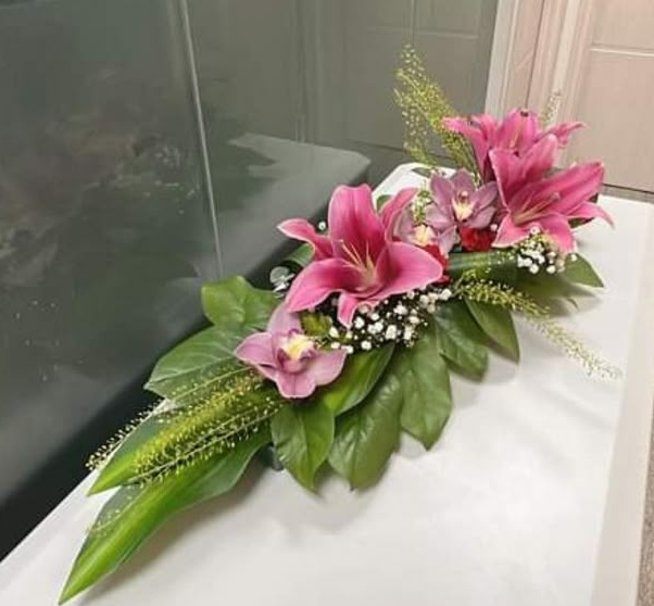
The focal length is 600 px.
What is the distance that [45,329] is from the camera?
581 mm

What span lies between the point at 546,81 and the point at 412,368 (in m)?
2.04

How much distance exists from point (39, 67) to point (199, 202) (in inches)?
11.0

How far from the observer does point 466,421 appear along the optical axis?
2.14 feet

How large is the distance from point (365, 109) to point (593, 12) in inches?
65.6

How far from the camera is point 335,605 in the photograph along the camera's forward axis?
0.50m

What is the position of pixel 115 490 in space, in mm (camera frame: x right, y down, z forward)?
(-197, 174, 560)

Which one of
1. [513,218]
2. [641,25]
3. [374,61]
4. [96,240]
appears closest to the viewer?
[96,240]

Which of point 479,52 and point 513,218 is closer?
point 513,218

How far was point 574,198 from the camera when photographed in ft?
2.43

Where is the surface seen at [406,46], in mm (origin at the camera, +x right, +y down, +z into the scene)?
(164, -529, 1232)

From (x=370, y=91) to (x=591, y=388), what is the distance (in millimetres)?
694

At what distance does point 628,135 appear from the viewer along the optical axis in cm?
258

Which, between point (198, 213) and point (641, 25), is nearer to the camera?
point (198, 213)

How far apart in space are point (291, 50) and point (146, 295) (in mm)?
424

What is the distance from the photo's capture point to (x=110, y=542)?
1.60 feet

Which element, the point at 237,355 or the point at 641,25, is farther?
the point at 641,25

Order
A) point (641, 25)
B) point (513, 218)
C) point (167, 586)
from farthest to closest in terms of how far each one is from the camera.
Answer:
point (641, 25), point (513, 218), point (167, 586)

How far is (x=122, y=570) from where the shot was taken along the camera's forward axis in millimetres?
514

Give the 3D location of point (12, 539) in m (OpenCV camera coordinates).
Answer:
(-0.33, 0.25, 0.62)

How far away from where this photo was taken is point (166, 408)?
1.94 feet

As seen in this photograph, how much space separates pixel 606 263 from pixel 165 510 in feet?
2.36

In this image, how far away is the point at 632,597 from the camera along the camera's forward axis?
1.75 ft
